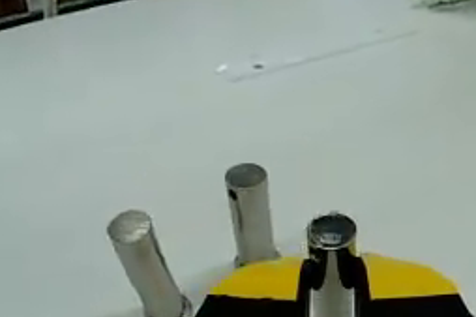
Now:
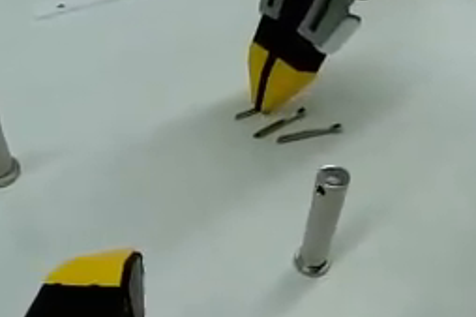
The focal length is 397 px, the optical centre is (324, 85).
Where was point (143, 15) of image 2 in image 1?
[353, 76]
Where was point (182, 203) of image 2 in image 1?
out of view
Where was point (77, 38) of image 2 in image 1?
[291, 102]
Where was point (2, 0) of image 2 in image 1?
[180, 58]
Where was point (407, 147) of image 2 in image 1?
out of view
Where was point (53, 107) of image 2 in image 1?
[296, 184]
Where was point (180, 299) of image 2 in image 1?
out of view
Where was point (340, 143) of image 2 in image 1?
out of view
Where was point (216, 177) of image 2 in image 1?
out of view
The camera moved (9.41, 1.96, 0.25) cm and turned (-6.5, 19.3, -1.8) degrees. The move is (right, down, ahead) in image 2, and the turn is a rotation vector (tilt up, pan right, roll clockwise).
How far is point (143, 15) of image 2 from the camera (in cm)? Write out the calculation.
Same point in image 1: (353, 76)
Lens distortion: too large to triangulate
Depth by eye ~ 41.4 cm
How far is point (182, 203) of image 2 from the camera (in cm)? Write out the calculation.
Same point in image 1: out of view, so can't triangulate
Depth by eye ~ 20.6 cm
